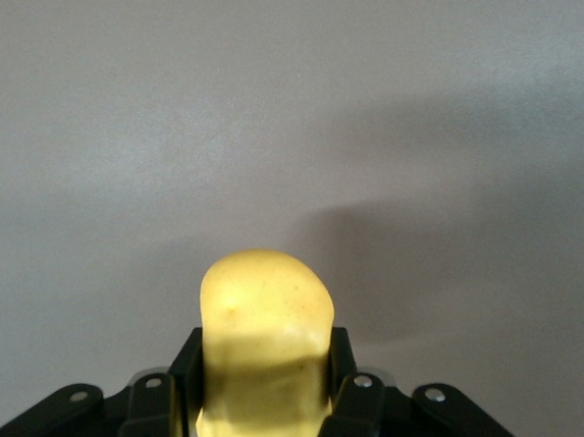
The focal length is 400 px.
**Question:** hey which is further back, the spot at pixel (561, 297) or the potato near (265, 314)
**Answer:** The spot at pixel (561, 297).

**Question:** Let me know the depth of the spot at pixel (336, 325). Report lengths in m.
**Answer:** 0.261 m.

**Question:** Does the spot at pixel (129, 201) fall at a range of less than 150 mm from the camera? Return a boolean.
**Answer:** False

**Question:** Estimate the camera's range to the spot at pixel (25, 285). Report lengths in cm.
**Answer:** 28.0 cm.

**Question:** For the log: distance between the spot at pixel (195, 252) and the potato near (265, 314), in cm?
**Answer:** 13.6 cm.

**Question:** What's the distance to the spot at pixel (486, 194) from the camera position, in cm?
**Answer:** 23.8 cm.

